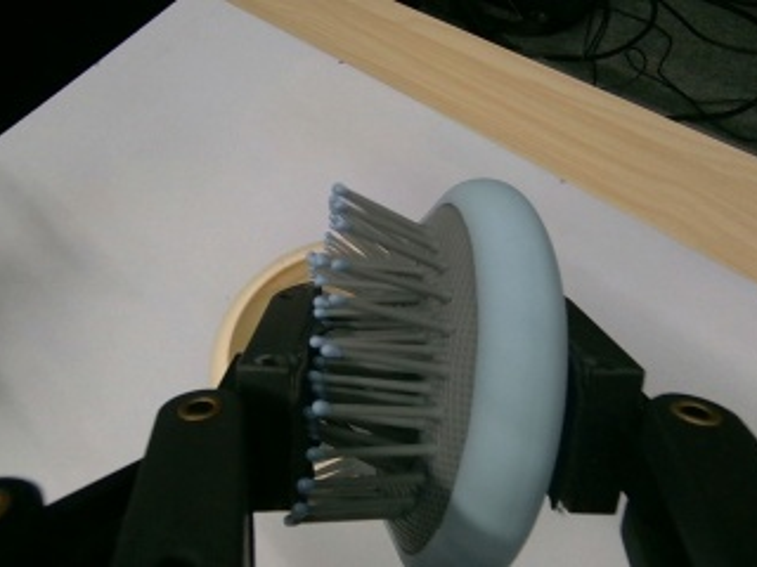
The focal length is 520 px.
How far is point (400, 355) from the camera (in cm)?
8.2
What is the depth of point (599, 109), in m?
0.364
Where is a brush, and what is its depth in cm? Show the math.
Pixel: (436, 379)
Endpoints: (314, 361), (564, 381)
Apparent size = sqrt((564 - 314)^2 + (381 - 361)^2) = 251 px
True size ≈ 3.7 cm
Distance from the camera = focal length * true size / apparent size = 520 * 3.7 / 251 = 7.7 cm
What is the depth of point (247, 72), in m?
0.422
